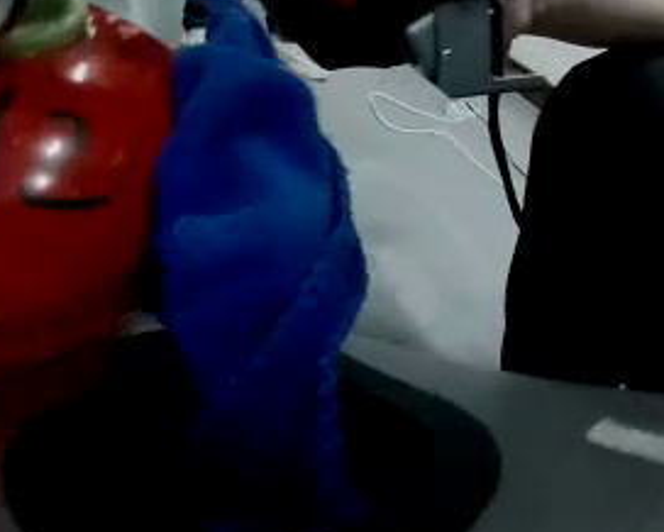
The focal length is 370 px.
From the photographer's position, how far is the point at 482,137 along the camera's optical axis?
1155 mm

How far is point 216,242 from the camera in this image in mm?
81

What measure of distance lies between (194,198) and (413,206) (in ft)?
2.46

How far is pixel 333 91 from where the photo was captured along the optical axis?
956mm

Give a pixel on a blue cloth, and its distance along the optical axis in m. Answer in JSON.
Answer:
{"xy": [252, 242], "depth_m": 0.083}

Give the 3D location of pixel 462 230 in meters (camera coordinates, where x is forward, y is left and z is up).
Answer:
(0.816, -0.283, 0.068)

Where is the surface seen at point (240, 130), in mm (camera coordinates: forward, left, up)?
(85, 22, 33)

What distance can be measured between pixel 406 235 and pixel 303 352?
66.0 cm

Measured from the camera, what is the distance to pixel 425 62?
0.536 ft

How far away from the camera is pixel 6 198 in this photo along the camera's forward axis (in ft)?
0.16

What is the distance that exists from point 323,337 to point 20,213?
7.2 centimetres

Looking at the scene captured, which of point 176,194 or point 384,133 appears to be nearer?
point 176,194

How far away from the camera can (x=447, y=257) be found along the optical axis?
748 mm

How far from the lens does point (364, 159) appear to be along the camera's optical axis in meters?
0.82

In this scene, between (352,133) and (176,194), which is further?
(352,133)

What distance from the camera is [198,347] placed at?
8.5cm

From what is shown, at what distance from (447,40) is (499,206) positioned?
877 millimetres
